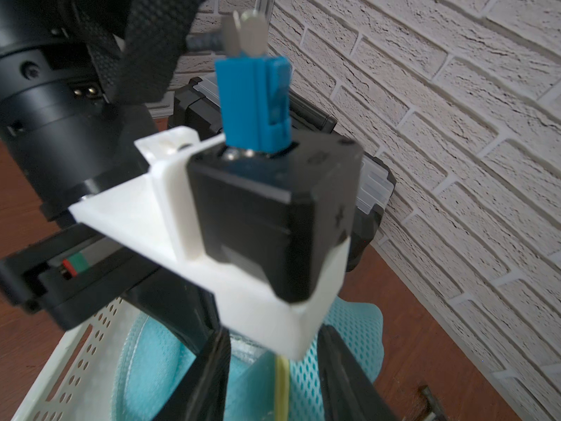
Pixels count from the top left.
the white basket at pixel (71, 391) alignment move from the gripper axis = left: 9 in, down: 8 in
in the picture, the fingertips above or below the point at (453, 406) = above
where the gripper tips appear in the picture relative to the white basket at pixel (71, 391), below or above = above
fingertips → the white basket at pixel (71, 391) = 12 in
